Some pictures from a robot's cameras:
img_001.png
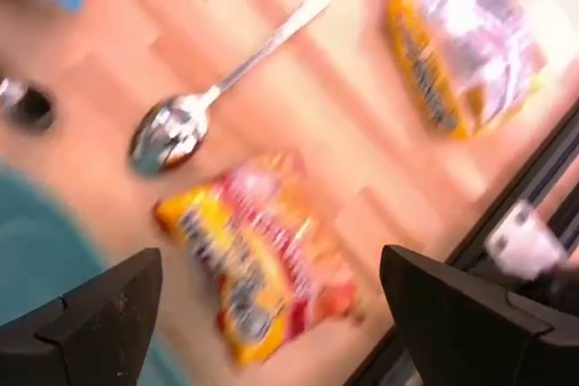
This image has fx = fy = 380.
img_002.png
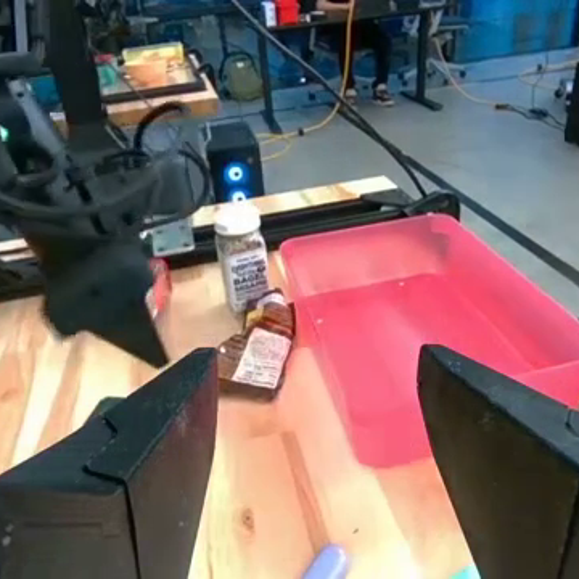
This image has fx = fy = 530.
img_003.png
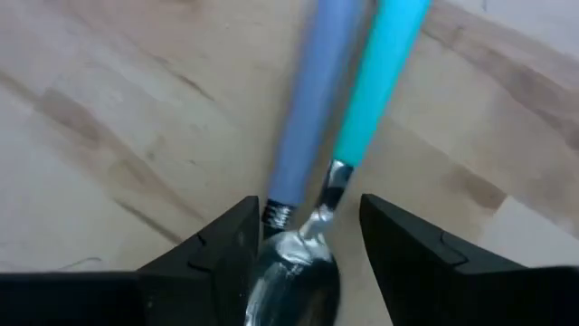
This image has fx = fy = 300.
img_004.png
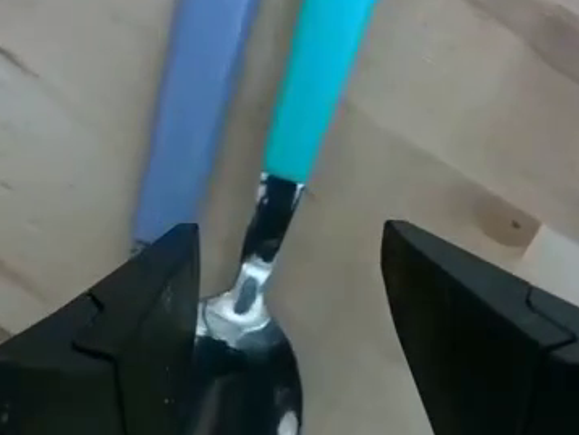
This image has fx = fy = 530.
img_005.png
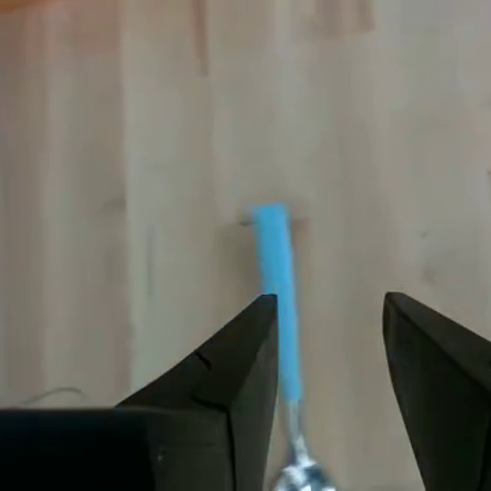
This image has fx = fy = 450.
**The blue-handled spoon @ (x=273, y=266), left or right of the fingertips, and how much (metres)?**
left by 0.025

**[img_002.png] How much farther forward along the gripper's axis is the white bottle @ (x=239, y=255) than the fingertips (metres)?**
0.402

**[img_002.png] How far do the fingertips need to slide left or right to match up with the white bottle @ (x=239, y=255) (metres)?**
left by 0.054

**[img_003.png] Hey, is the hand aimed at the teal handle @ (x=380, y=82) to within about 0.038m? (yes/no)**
no

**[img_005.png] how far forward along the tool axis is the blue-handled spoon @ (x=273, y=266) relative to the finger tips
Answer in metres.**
0.107

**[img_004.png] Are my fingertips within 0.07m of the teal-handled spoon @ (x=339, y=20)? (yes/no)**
yes

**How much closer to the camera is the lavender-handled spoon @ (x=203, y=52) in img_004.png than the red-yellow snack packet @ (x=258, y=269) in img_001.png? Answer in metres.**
0.107

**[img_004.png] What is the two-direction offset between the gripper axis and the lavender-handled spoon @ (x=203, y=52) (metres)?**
left by 0.023, up by 0.037

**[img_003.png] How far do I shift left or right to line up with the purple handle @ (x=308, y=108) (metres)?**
left by 0.004

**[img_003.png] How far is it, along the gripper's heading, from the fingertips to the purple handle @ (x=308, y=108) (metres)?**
0.016

